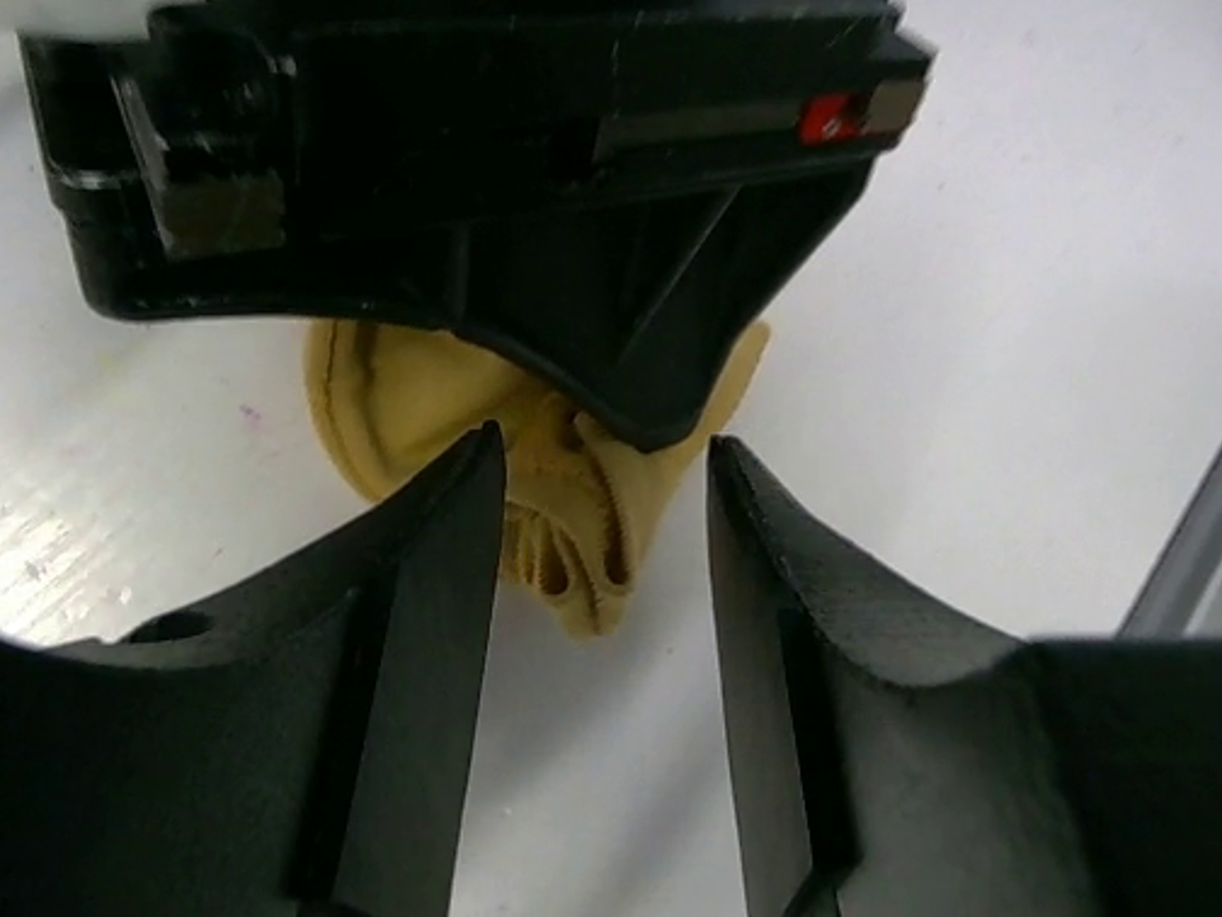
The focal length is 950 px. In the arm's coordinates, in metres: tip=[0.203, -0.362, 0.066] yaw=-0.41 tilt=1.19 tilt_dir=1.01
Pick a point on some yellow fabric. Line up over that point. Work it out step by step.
Yellow fabric: pixel (393, 394)
Going straight down, the gripper lands at: (558, 474)
Error right in the picture ~ -0.029 m
Error up in the picture ~ 0.015 m
Picture right, in the arm's axes = (cos(yaw), sin(yaw)) = (cos(-0.41), sin(-0.41)) = (0.917, -0.399)
Picture up, in the arm's axes = (-sin(yaw), cos(yaw)) = (0.399, 0.917)
Move = error right * picture right + error up * picture up = -0.029 * (0.917, -0.399) + 0.015 * (0.399, 0.917) = (-0.021, 0.025) m
Goal = tip + move = (0.203, -0.362) + (-0.021, 0.025) = (0.182, -0.337) m
Length of the move = sqrt((-0.021)**2 + 0.025**2) = 0.033 m
Lined up before moving (within 0.02 m)? 0.033 >= 0.02, so no
